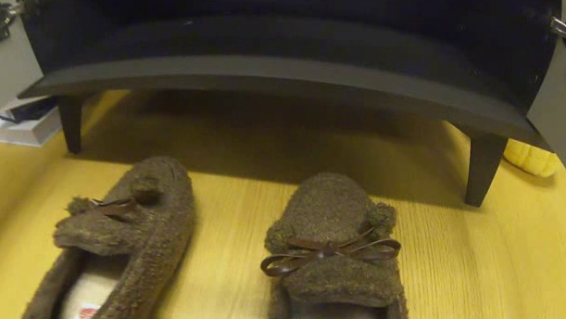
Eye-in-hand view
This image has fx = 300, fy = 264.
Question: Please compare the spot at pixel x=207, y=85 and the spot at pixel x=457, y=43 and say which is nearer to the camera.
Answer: spot at pixel x=207, y=85

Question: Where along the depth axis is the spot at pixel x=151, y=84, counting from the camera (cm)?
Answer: 20.6

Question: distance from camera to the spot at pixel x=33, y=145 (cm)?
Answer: 32.1

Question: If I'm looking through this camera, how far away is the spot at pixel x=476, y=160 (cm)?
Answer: 25.0

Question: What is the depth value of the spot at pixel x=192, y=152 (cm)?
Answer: 30.7

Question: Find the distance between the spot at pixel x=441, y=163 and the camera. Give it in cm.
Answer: 32.1

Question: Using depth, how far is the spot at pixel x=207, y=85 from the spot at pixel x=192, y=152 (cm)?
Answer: 12.3

